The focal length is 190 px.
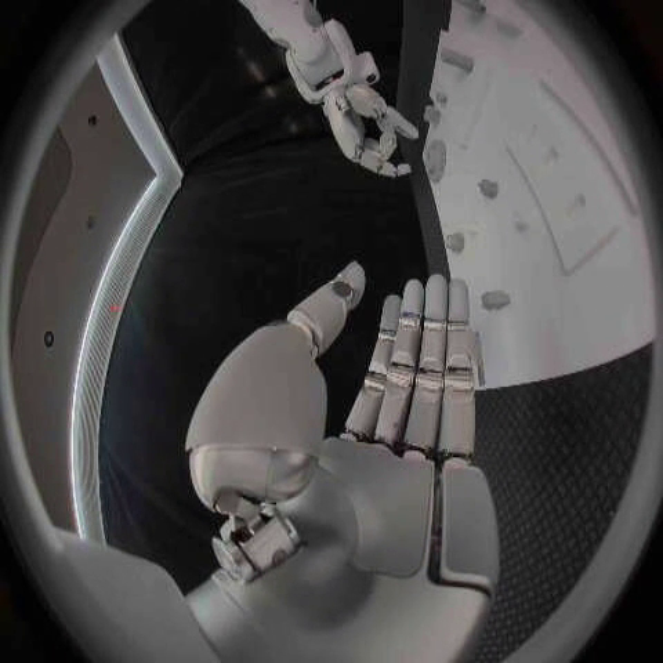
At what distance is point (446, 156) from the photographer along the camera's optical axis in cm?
18.5

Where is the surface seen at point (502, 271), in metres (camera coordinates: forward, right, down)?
(0.122, 0.143, -0.042)

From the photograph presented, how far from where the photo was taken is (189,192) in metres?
0.731

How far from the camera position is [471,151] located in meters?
0.136

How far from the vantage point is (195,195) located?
72.4 cm

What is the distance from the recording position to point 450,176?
0.602ft

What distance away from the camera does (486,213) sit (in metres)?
0.133

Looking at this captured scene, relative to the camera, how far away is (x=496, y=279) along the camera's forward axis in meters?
0.130

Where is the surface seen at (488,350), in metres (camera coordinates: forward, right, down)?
(0.145, 0.145, 0.013)

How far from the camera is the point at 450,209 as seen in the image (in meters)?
0.194

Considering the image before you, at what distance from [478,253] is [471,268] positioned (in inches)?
0.65

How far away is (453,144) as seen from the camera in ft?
0.539

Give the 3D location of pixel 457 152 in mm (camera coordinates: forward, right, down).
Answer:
(160, 148, -174)
